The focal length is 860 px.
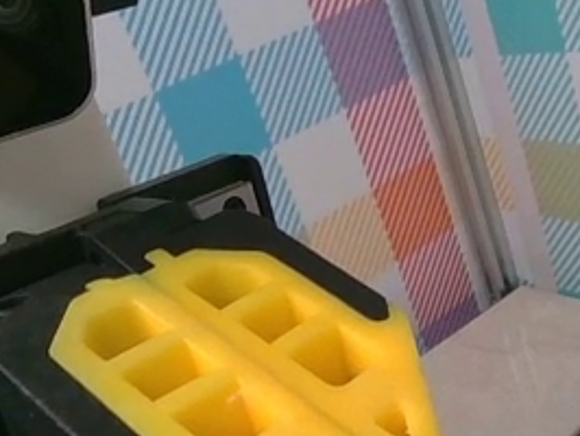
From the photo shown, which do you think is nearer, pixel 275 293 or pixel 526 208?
pixel 275 293

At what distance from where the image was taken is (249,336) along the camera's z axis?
0.122m

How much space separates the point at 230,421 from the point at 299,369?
0.47 inches

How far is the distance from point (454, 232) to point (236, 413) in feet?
2.840

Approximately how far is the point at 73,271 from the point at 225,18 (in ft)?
2.222

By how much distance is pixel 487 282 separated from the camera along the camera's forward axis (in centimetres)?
97.6

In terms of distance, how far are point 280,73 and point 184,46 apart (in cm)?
9.6

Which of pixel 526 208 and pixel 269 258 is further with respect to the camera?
pixel 526 208

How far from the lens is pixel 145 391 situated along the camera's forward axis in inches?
4.61

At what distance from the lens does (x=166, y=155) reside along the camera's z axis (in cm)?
77.8

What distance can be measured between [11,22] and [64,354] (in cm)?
4.9

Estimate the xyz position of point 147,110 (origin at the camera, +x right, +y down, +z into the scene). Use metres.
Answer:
(-0.119, -0.090, 0.766)

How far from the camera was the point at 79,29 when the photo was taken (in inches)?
5.55

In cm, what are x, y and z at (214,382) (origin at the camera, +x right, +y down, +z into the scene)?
(-1.0, 2.2, 11.4)

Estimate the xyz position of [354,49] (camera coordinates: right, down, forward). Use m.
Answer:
(0.066, -0.165, 0.864)

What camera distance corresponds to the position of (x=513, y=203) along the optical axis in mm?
916

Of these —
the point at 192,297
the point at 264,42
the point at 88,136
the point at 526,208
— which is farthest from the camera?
the point at 526,208

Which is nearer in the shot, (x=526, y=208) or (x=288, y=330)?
(x=288, y=330)

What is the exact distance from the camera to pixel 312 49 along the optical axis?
84.1 centimetres

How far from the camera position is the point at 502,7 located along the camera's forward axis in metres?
0.806

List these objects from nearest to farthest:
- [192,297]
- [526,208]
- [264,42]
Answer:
[192,297]
[264,42]
[526,208]

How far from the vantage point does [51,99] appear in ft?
0.469
